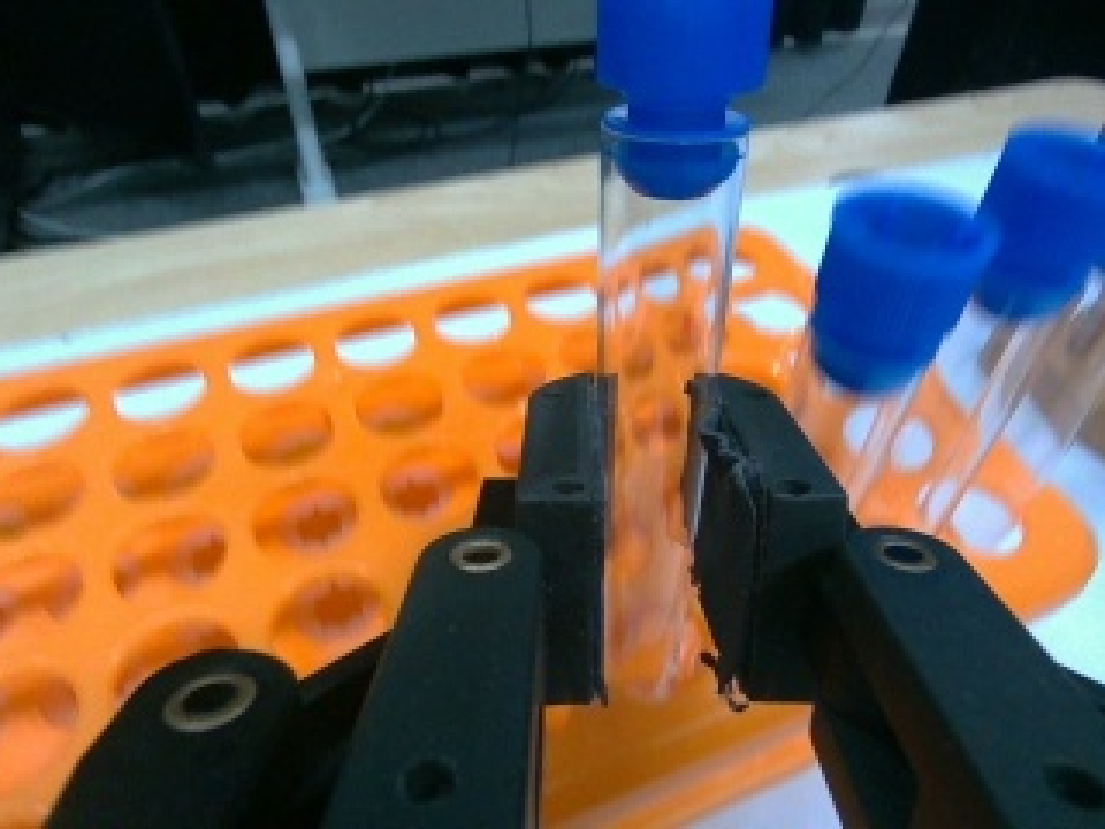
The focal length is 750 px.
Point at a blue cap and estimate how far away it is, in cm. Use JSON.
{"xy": [909, 250], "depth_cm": 7.4}
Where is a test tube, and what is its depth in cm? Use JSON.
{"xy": [681, 50], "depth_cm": 5.5}
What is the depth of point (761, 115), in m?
1.931
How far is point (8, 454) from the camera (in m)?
0.142
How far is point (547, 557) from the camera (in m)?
0.079
